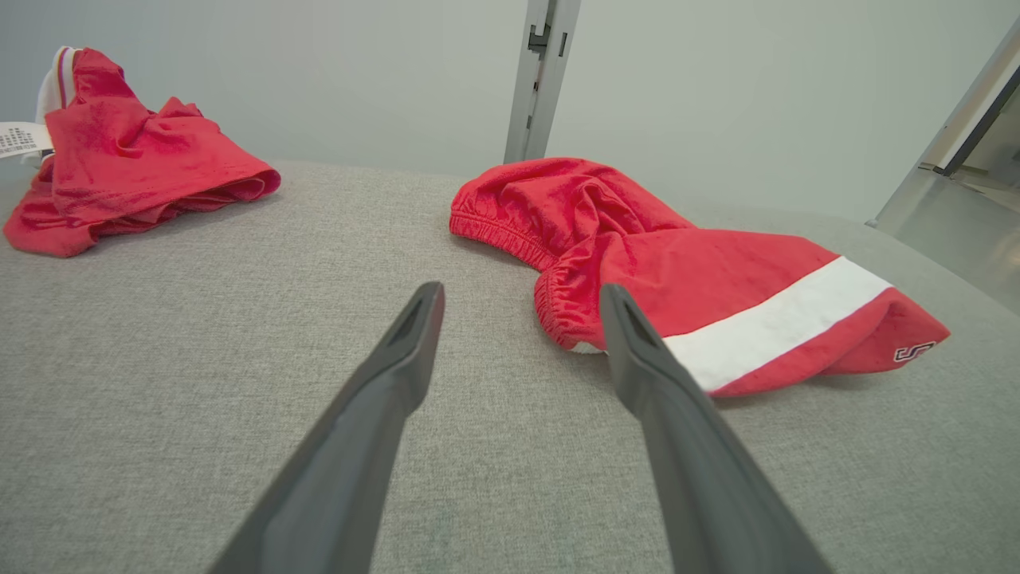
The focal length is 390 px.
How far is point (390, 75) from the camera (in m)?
0.605
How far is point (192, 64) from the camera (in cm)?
54.7
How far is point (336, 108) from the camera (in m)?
0.620
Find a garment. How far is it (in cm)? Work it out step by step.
Location: (684, 270)
Edges: (451, 208), (892, 369)
Apparent size = sqrt((892 - 451)^2 + (369 - 208)^2) = 469 px
Physical size ≈ 30.5 cm
Depth = focal length * physical size / apparent size = 390 * 30.5 / 469 = 25.4 cm
